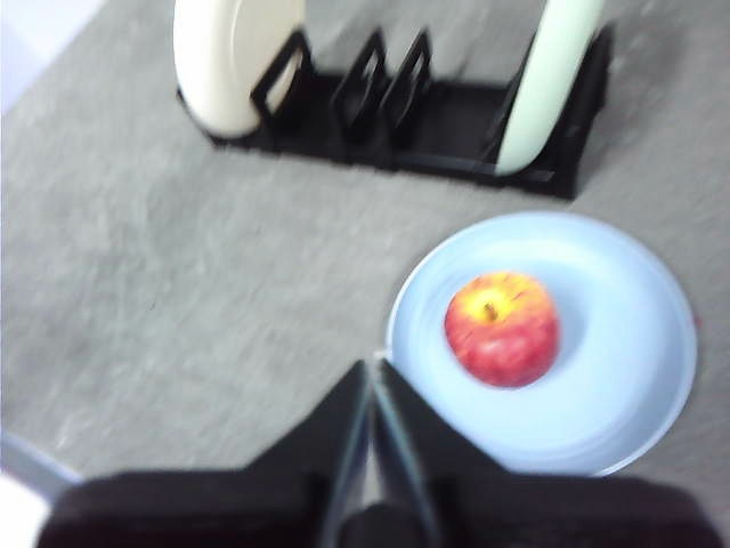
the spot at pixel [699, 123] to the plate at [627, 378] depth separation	8.5 centimetres
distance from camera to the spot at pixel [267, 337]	43.9 centimetres
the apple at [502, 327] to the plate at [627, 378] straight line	10.1 centimetres
